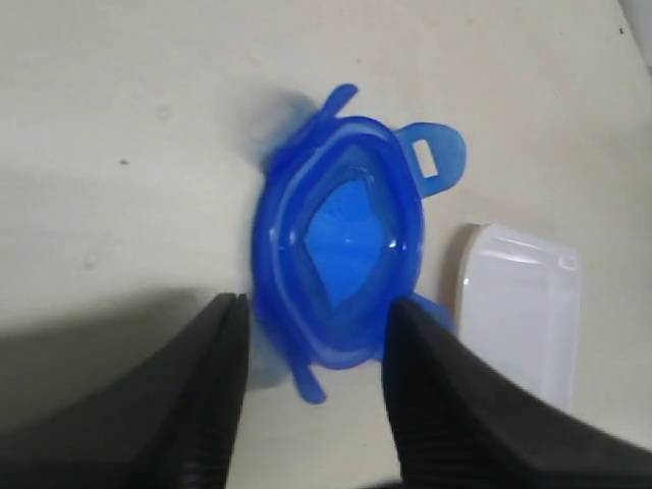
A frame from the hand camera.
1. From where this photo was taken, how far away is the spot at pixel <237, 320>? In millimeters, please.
113 millimeters
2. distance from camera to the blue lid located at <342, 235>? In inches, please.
6.9 inches
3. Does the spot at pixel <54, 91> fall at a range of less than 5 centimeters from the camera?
no
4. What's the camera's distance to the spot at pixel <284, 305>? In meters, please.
0.149 meters
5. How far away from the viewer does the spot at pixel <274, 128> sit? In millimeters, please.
153 millimeters
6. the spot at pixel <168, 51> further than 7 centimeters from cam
yes
